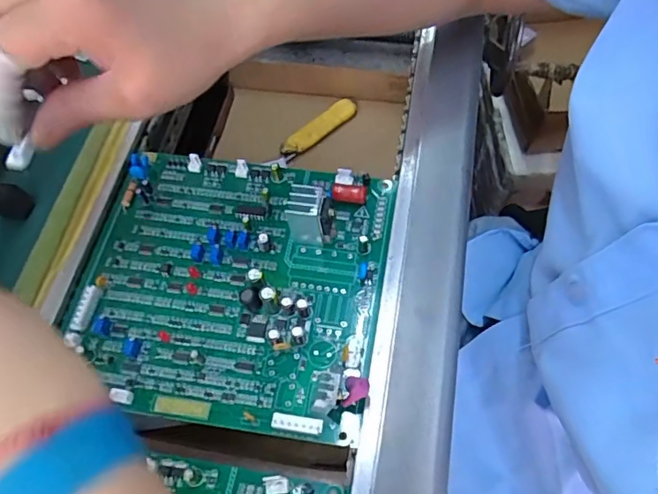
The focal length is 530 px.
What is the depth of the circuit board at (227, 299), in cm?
32.4
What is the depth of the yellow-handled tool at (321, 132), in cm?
50.6
